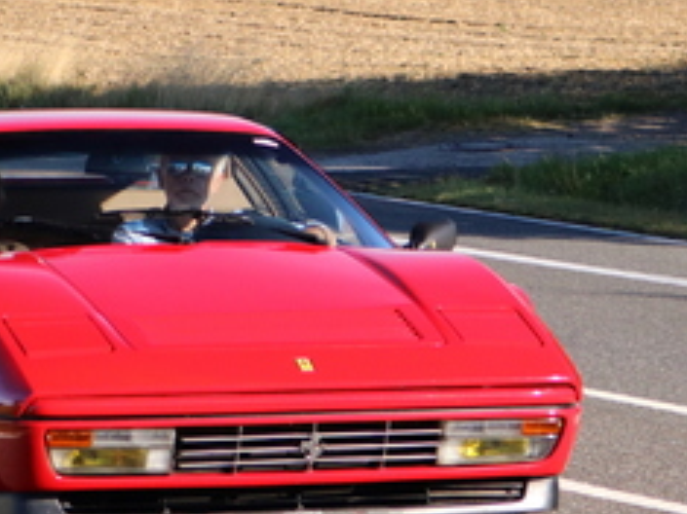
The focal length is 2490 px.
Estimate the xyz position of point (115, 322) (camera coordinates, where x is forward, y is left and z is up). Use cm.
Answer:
(666, 61, -18)

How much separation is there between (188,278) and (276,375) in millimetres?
714

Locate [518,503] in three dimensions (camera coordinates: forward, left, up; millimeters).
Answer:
(6850, -482, -678)

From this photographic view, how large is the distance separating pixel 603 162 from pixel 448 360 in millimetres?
15168

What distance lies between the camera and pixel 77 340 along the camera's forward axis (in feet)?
21.5

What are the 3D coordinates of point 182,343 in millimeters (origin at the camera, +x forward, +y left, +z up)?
(6543, 422, -226)

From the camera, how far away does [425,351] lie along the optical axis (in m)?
6.67

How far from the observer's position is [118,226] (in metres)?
7.62

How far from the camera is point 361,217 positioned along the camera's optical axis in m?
7.92

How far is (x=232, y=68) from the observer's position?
115ft

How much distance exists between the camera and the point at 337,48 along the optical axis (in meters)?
43.6

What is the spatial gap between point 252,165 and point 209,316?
1356 mm

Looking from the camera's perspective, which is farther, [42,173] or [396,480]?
[42,173]

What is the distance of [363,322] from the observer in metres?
6.80

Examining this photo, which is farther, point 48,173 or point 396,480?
point 48,173

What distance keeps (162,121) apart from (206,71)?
86.2ft

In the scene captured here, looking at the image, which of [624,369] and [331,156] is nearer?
[624,369]

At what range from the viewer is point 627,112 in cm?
3116

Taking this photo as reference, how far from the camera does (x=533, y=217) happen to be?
62.6 ft

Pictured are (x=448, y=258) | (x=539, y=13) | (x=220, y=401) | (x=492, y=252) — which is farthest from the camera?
(x=539, y=13)

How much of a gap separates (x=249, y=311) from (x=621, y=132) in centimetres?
2196

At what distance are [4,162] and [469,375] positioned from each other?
194 cm

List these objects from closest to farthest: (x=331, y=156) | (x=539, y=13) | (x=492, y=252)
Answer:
(x=492, y=252)
(x=331, y=156)
(x=539, y=13)
